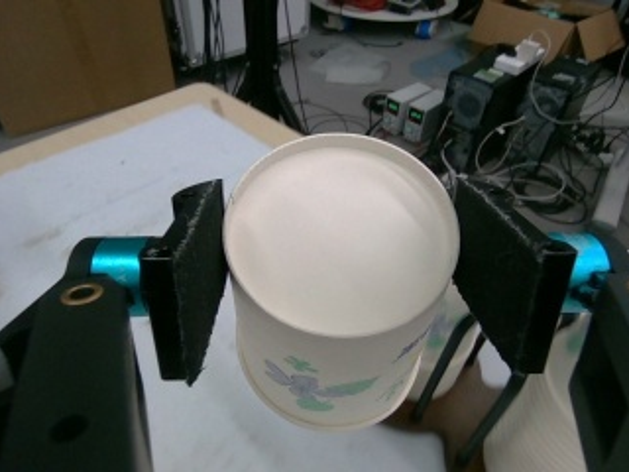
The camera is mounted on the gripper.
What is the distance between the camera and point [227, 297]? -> About 0.375 m
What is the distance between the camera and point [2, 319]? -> About 0.350 m
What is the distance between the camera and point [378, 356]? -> About 0.094 m
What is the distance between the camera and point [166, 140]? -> About 0.555 m
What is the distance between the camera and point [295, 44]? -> About 2.583 m
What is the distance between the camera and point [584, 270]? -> About 0.078 m
